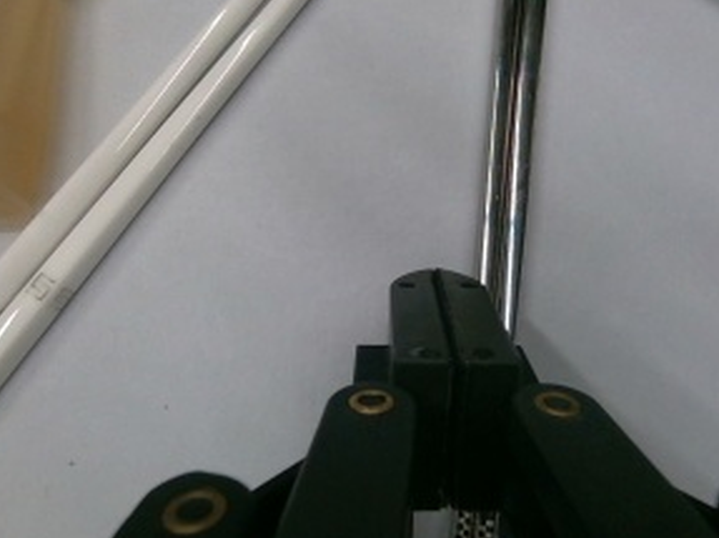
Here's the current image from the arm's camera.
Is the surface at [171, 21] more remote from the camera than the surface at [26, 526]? Yes
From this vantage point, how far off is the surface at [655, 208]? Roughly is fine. 12 centimeters
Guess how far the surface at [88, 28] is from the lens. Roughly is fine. 14 centimeters
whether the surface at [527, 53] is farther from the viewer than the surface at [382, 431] Yes
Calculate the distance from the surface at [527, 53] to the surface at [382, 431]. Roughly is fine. 11 centimeters
